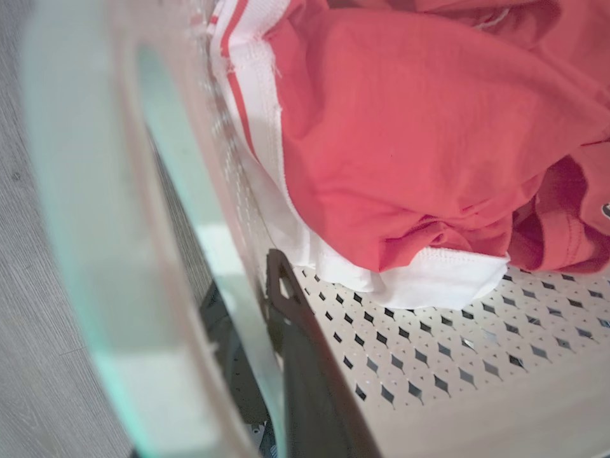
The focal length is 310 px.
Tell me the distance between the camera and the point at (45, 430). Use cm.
41.0 cm
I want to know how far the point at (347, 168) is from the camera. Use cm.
12.9 cm
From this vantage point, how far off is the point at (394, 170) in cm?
13.4 cm
